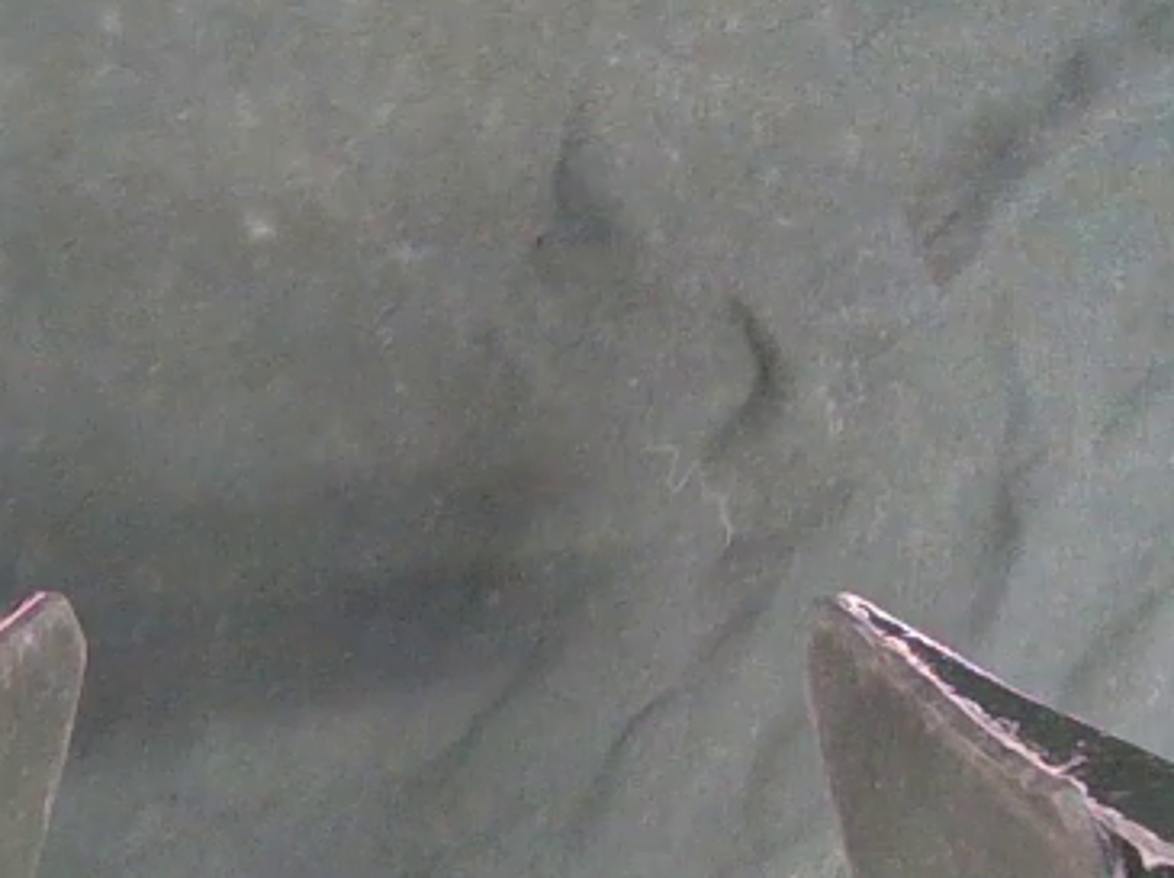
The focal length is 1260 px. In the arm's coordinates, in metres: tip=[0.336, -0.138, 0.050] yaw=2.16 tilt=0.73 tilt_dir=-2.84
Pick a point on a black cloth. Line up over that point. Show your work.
Black cloth: at (445, 172)
Where the gripper would land: (383, 544)
Error right in the image ≈ 0.009 m
Error up in the image ≈ 0.054 m
Image right, in the arm's axes = (cos(yaw), sin(yaw)) = (cos(2.16), sin(2.16)) = (-0.556, 0.831)
Image up, in the arm's axes = (-sin(yaw), cos(yaw)) = (-0.831, -0.556)
Move = error right * image right + error up * image up = 0.009 * (-0.556, 0.831) + 0.054 * (-0.831, -0.556) = (-0.050, -0.023) m
New position = tip + move = (0.336, -0.138) + (-0.050, -0.023) = (0.286, -0.161) m
Length of the move = sqrt((-0.050)^2 + (-0.023)^2) = 0.055 m
Lined up before moving (within 0.02 m)? 0.055 >= 0.02, so no
